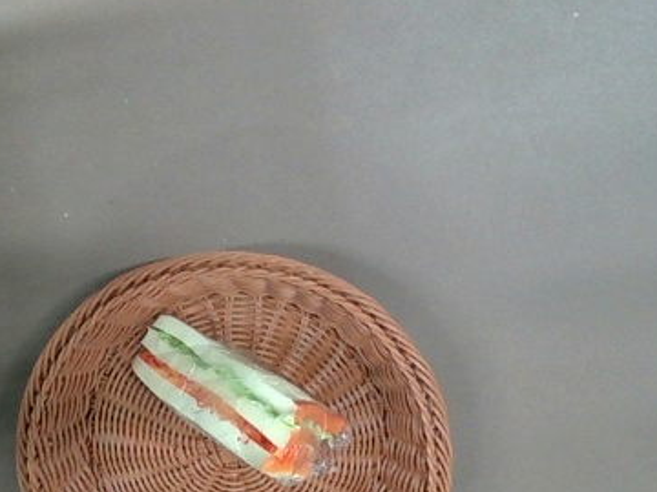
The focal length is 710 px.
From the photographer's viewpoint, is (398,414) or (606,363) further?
(606,363)

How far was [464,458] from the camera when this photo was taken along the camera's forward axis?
0.53 metres

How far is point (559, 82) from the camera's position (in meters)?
0.50

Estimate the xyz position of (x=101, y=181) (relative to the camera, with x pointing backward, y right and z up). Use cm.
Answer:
(-48.3, -15.9, 4.5)

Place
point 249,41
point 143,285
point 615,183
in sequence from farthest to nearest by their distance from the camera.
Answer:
point 615,183 → point 249,41 → point 143,285

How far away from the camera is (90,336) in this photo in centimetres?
45.1

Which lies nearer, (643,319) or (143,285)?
(143,285)

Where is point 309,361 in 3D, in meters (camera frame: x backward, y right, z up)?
(-0.496, -0.014, -0.082)

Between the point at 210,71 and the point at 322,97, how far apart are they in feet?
0.25

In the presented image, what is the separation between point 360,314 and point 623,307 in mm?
200

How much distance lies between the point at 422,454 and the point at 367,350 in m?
0.08

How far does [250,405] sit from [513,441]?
0.747ft

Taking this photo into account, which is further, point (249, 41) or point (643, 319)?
point (643, 319)

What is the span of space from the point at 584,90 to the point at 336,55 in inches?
6.62

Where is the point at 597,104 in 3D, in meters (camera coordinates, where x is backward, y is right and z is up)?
(-0.502, 0.179, 0.094)

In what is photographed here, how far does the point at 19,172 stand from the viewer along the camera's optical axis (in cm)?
47.7

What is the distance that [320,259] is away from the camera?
50.2 centimetres

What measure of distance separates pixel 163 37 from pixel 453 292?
0.876ft

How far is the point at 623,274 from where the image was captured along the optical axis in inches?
20.44

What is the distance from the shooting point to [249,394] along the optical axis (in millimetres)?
406

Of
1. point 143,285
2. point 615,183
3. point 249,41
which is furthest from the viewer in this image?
point 615,183

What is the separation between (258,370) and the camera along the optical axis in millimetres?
421

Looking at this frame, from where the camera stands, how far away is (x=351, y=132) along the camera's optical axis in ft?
1.61
